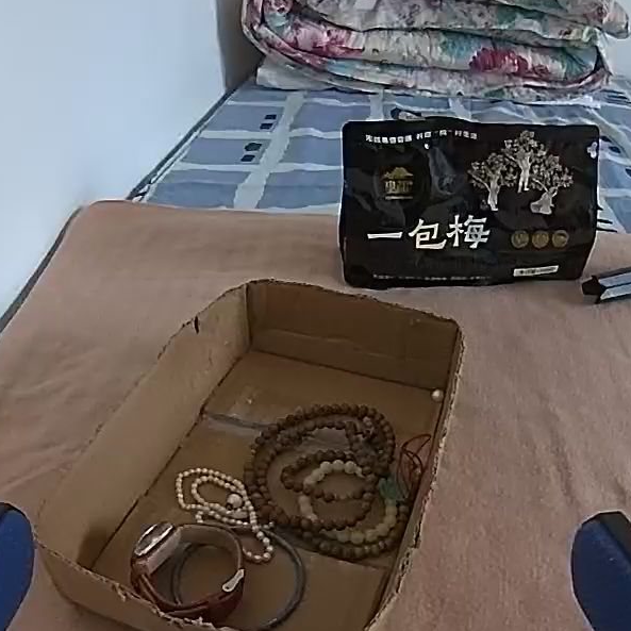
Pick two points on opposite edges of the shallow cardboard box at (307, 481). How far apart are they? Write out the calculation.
Actual size ≈ 18.6 cm
Opposite edges: (118, 407), (419, 526)
Size in pixels = √((419 - 118)² + (526 - 407)²) = 324 px
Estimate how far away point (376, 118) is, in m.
1.052
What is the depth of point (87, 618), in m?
0.315
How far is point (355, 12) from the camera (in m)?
1.116
